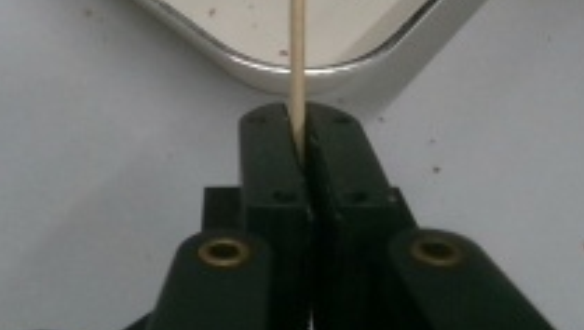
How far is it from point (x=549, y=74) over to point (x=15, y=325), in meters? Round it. approximately 0.14 m
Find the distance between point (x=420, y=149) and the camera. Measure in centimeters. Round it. approximately 15 cm
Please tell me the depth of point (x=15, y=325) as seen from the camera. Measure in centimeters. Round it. approximately 12 cm
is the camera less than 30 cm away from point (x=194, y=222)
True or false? true
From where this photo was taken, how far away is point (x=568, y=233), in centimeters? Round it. approximately 15 cm
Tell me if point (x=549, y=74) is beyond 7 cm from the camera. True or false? true
